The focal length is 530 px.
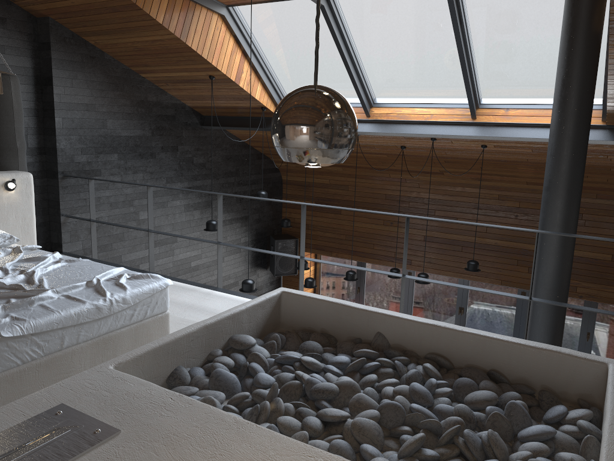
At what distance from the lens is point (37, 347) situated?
2486mm

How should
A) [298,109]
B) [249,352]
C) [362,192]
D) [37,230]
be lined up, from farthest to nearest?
[362,192]
[37,230]
[249,352]
[298,109]

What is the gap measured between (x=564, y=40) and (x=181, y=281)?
394 centimetres

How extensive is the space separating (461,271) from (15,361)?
7227mm

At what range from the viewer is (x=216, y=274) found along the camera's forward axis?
8.72m

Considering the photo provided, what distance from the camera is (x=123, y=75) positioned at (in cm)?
668

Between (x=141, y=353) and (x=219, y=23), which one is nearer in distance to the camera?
(x=141, y=353)

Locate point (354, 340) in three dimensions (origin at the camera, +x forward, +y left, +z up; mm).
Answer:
(2905, -260, -607)

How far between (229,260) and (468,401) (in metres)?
6.96

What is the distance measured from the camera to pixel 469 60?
5466mm

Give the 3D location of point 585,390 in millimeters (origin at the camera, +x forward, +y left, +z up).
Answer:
(2385, -1249, -722)

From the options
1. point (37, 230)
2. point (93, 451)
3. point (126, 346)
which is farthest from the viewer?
point (37, 230)

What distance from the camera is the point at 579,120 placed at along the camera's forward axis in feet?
13.0

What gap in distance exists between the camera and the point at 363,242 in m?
9.39

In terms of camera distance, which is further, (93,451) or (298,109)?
(93,451)

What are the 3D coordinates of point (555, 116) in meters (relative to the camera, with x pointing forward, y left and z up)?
(4.08, -1.91, 0.87)

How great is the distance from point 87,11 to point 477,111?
14.1 feet

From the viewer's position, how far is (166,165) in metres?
7.49

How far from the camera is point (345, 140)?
0.84m

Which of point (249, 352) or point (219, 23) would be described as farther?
point (219, 23)

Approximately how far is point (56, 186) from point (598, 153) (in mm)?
6232

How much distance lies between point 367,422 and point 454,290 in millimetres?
7474

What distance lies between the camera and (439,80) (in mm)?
5990
